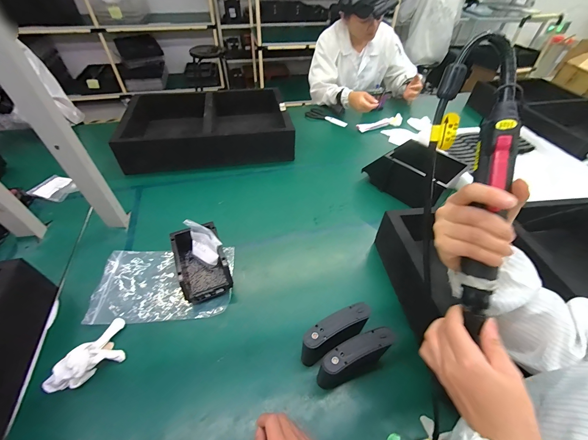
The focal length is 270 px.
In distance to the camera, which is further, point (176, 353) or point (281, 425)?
point (176, 353)

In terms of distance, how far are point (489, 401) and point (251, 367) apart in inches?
15.08

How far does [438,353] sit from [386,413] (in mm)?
253

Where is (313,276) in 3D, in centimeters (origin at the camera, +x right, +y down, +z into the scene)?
(4.7, 13.6, 64.3)

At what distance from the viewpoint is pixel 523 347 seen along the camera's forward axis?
1.050ft

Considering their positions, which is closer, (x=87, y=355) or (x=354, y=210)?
(x=87, y=355)

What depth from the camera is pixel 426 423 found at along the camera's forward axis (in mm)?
438

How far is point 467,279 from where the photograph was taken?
271 millimetres

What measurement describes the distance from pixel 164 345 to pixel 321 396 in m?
0.311

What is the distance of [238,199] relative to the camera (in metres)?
0.801

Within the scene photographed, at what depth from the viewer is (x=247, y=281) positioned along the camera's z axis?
0.619 meters

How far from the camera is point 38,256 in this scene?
0.670m

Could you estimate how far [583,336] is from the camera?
0.302 metres

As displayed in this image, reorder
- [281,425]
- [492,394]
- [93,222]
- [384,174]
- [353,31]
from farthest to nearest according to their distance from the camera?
[353,31]
[384,174]
[93,222]
[281,425]
[492,394]

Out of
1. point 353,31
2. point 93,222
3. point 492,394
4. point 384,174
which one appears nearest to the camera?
point 492,394

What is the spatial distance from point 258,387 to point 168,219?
0.509 meters

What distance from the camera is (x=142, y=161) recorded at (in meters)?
0.862

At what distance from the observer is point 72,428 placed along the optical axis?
0.424m

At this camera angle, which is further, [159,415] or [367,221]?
[367,221]

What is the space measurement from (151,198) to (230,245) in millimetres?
318

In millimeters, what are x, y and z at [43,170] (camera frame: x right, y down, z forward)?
(-955, -188, 1011)

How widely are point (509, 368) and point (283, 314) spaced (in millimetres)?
397

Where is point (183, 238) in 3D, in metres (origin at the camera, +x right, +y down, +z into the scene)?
(-0.271, 0.046, 0.652)
